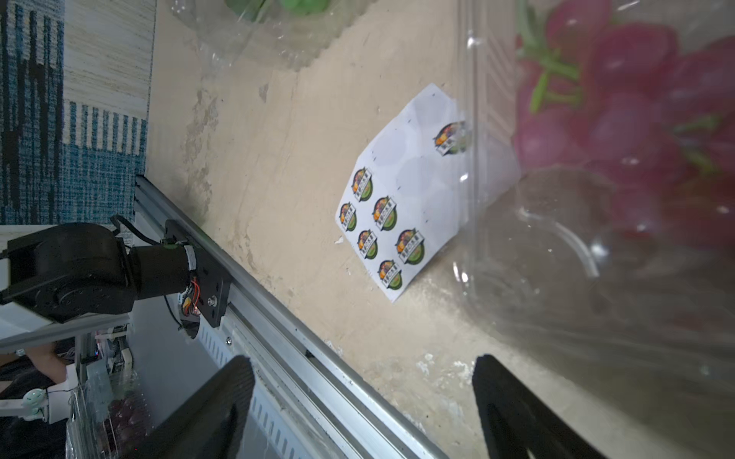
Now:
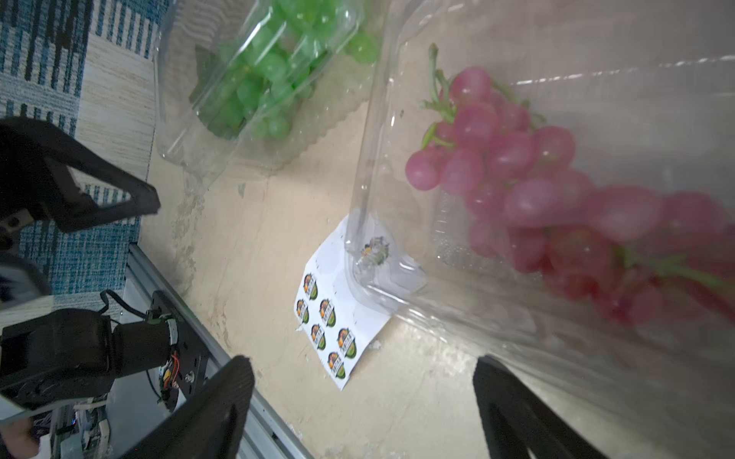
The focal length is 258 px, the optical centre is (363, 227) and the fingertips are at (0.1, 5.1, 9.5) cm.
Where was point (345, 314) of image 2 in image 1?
[411, 212]
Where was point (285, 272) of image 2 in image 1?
[321, 180]
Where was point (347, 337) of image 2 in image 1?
[412, 239]
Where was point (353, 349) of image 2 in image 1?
[420, 252]
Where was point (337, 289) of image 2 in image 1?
[401, 183]
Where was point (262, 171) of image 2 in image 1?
[290, 65]
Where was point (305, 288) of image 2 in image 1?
[354, 189]
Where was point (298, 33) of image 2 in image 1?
out of view
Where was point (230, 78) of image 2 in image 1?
out of view
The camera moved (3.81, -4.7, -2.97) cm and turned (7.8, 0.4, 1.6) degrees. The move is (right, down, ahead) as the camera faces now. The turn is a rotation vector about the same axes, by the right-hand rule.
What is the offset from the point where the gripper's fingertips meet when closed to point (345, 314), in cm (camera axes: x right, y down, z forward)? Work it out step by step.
Same point in image 1: (411, 212)
Lens distortion: small, but non-square pixels can throw off triangulation
Depth by eye: about 18.2 cm
Right of the camera: about -1.3 cm
Down from the camera: about 5.7 cm
Offset = (right, down, depth) - fingertips = (-1.3, 5.7, 18.2) - (0.1, 5.1, 9.5) = (-1.4, 0.6, 8.7) cm
Would closing now pinch that exact spot? no
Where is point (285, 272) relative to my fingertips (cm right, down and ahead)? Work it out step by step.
Same point in image 1: (321, 180)
Lens distortion: small, but non-square pixels can throw off triangulation
Depth by eye: about 25.0 cm
Right of the camera: about -7.5 cm
Down from the camera: about 4.1 cm
Offset = (right, down, depth) - fingertips = (-7.5, 4.1, 25.0) - (0.1, 5.1, 9.5) = (-7.6, -1.0, 15.5) cm
Would closing now pinch that exact spot? no
